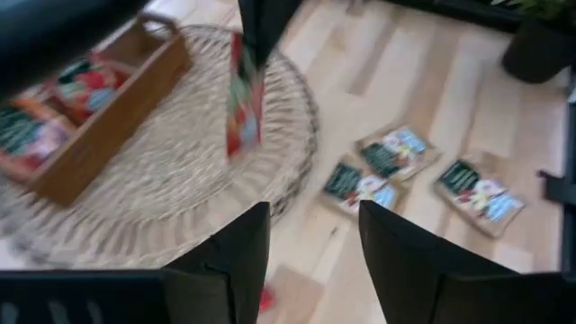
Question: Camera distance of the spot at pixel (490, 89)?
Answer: 14.6 inches

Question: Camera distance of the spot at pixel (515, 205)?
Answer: 11.3 inches

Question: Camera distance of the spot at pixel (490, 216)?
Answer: 11.1 inches

